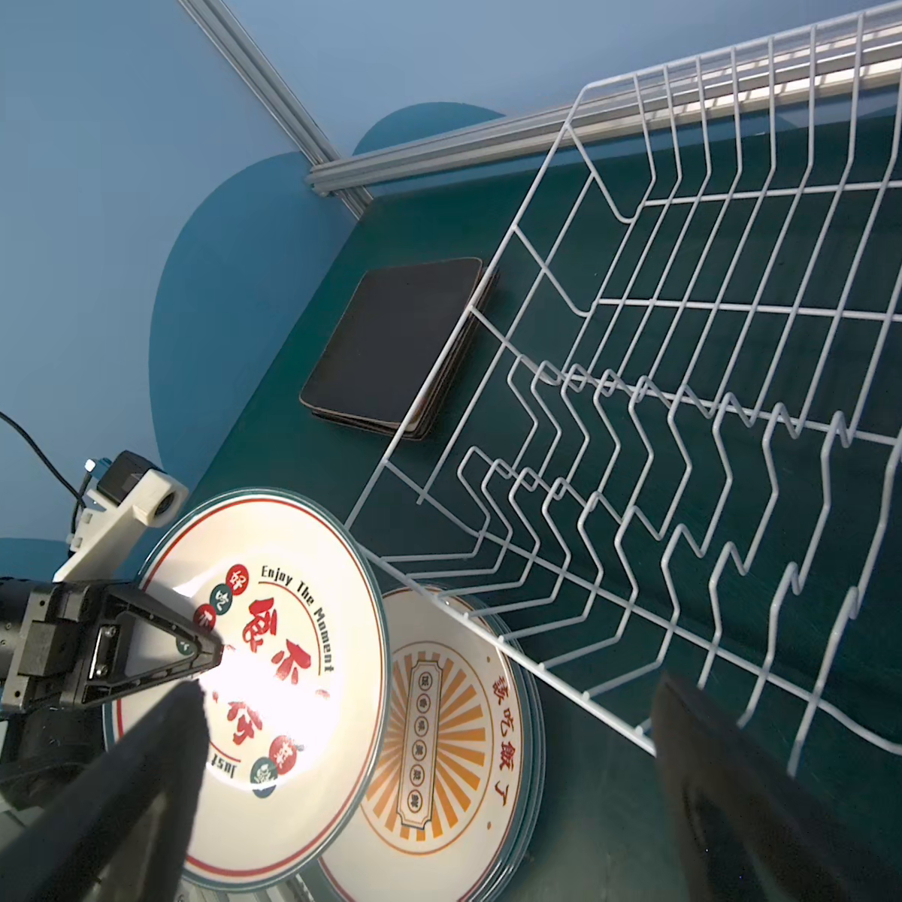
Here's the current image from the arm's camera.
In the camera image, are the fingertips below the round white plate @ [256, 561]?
yes
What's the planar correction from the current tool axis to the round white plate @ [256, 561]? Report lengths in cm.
10 cm to the left / 13 cm down
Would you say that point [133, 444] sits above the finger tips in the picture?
yes
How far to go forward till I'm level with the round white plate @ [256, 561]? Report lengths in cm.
18 cm
